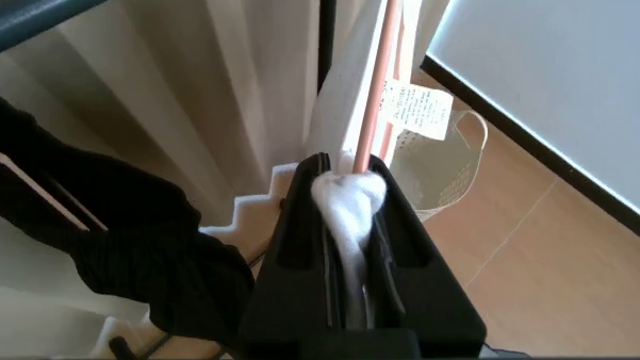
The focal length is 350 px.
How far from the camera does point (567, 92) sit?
127.6 centimetres

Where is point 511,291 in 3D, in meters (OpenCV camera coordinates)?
(0.697, 0.405, 1.251)

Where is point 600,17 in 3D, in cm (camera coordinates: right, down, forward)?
(86.7, -50.3, 106.5)

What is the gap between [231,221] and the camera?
4.465 ft

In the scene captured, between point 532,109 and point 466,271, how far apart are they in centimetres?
73.2

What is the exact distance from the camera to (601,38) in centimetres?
109.3

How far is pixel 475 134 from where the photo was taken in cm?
131.2

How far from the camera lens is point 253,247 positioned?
1.314 m

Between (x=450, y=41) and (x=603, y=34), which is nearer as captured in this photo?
(x=603, y=34)

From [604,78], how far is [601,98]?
0.249ft

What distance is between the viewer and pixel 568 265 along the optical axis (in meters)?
1.292

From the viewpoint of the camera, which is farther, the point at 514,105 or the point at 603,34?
the point at 514,105

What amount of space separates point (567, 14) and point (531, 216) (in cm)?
73.7

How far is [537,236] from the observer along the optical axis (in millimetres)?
1342

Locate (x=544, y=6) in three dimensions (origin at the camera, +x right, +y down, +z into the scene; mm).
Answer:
(760, -587, 1161)

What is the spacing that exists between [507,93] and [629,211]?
646 millimetres

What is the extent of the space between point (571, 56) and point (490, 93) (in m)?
0.361

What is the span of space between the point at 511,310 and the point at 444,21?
117.2cm

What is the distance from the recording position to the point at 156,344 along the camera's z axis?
46.52 inches

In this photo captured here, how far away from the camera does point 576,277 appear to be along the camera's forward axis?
4.174 feet
